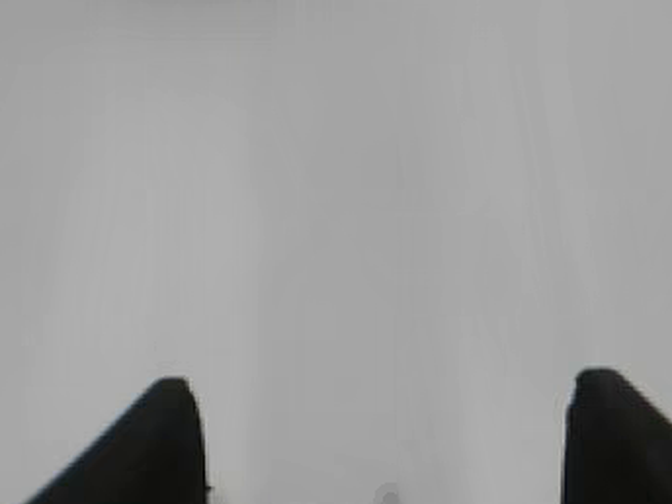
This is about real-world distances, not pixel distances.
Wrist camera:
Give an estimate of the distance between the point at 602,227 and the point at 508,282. 4.5 cm
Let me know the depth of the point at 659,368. 31.3 cm
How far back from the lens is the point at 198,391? 30.4 cm
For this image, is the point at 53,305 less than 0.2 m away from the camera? no
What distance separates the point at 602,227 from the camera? 34.6 cm
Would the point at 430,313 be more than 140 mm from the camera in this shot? yes
